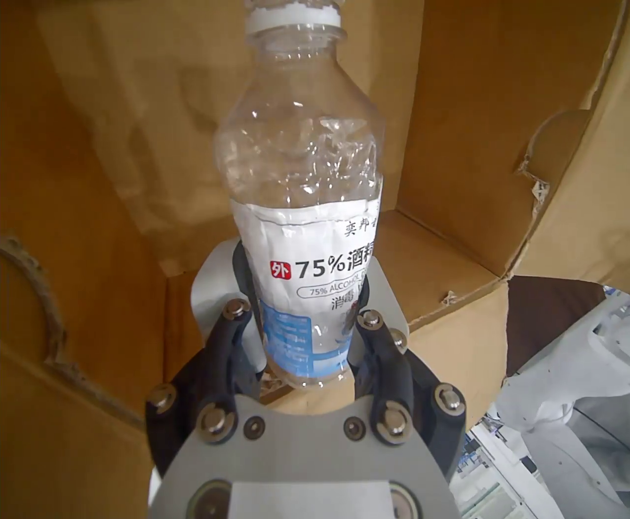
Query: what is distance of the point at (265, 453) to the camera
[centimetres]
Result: 5.4 centimetres, roughly.
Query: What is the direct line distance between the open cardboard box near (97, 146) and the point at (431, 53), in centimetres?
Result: Roughly 28.9 centimetres in a straight line.
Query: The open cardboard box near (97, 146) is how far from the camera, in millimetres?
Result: About 155 millimetres from the camera.
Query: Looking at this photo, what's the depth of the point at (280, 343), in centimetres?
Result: Estimated at 10.9 centimetres.
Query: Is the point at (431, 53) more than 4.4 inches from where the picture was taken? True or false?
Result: true
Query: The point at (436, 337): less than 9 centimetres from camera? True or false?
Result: false
